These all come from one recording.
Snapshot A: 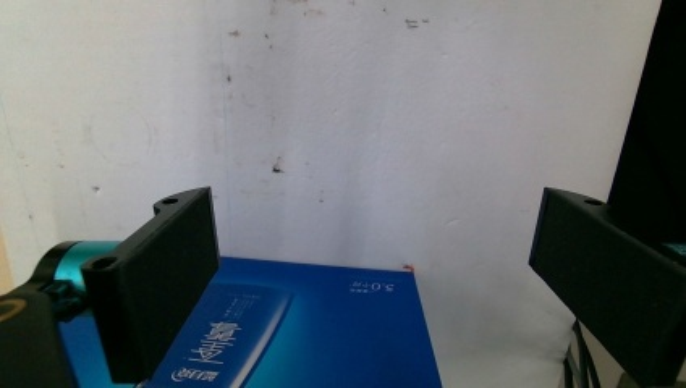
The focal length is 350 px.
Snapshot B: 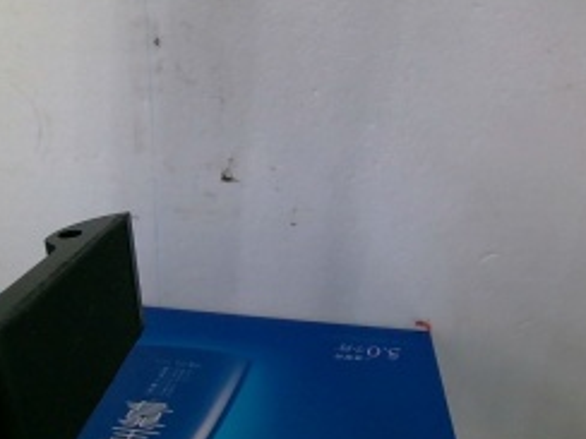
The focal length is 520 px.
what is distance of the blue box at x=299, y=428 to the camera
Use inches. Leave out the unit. 8
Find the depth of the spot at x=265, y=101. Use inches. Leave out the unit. 11
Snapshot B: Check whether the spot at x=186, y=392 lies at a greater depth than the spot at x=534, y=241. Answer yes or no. no
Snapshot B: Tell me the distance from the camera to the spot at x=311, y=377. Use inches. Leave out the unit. 10
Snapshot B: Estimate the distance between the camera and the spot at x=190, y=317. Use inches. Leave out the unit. 12
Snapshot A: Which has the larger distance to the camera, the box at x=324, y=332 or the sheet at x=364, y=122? sheet
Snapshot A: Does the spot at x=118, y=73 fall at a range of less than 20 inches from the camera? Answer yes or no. yes
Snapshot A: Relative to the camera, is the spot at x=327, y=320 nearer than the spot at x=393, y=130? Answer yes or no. yes
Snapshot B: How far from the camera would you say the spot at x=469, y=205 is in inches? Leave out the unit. 11
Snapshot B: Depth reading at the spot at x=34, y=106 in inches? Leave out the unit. 11
